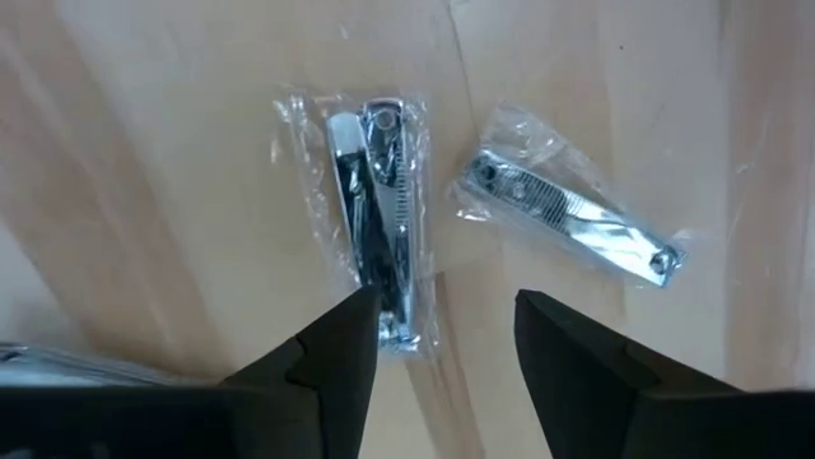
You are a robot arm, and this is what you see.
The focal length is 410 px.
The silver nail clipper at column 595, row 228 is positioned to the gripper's right.
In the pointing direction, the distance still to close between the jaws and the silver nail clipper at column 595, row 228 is 0.029 m.
